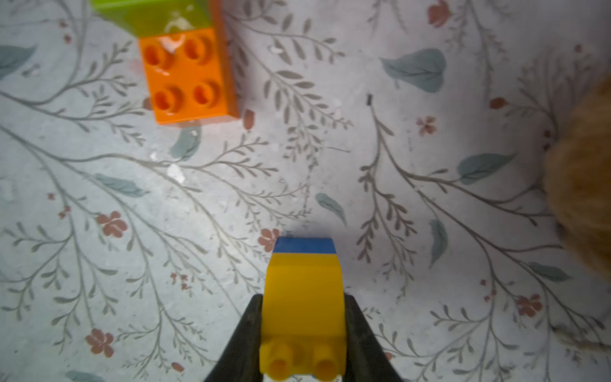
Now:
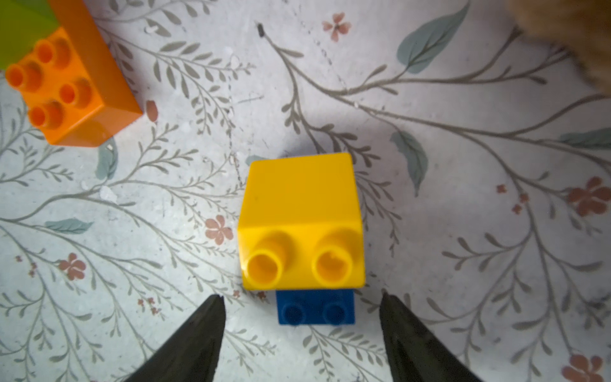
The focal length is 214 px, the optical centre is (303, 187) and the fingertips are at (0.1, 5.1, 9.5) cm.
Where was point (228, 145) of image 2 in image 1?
[305, 177]
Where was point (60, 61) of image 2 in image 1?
[202, 60]
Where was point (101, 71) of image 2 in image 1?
[226, 76]
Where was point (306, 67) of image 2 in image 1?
[392, 144]
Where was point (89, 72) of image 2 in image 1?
[223, 80]
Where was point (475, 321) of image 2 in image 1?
[432, 362]
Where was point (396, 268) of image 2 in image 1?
[396, 312]
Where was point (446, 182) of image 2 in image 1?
[452, 265]
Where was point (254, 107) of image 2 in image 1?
[339, 156]
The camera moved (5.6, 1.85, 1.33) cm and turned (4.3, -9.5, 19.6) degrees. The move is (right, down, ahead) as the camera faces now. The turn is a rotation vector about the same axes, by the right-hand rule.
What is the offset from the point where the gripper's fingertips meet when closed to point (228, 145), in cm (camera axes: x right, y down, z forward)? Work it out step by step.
In image 1: (305, 177)
Lens distortion: small
With the camera's turn undone = (305, 177) rotated by (-4.3, 9.5, -19.6) degrees = (339, 187)
Parallax in x = 339 - 228 = 111 px
Pixels from centre = 339 - 303 = 36 px
Depth = (focal length * move right - pixels from centre * move ahead) / parallax = (214 * 5.6 - 36 * 1.33) / 111 = (1198.4 - 47.88) / 111 = 1150.52 / 111 = 10.4 cm
Right of the camera: about -3.7 cm
Down from the camera: about -1.9 cm
From the fingertips = (right, down, depth) - fingertips = (-3.7, -1.9, 10.4) - (0.1, 5.1, 9.5) = (-3.8, -7.0, 0.9) cm
Between the fingers? no
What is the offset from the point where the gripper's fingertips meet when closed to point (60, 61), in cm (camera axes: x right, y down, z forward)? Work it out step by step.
In image 1: (202, 60)
Lens distortion: small
With the camera's turn undone = (202, 60) rotated by (-4.3, 9.5, -19.6) degrees = (215, 119)
Parallax in x = 215 - 60 = 155 px
Pixels from centre = 215 - 303 = -88 px
Depth = (focal length * move right - pixels from centre * move ahead) / parallax = (214 * 5.6 - (-88) * 1.33) / 155 = (1198.4 - (-117.04)) / 155 = 1315.44 / 155 = 8.5 cm
Right of the camera: about -9.7 cm
Down from the camera: about -4.7 cm
From the fingertips = (right, down, depth) - fingertips = (-9.7, -4.7, 8.5) - (0.1, 5.1, 9.5) = (-9.8, -9.8, -1.0) cm
Between the fingers? no
